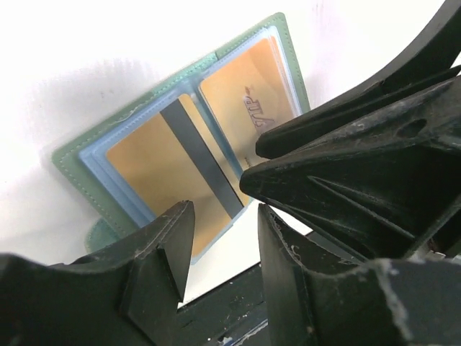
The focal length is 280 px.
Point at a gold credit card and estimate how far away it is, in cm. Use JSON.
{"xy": [170, 160], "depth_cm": 16.1}
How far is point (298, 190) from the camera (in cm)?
13.8
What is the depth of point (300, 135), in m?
0.159
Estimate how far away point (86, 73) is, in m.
0.130
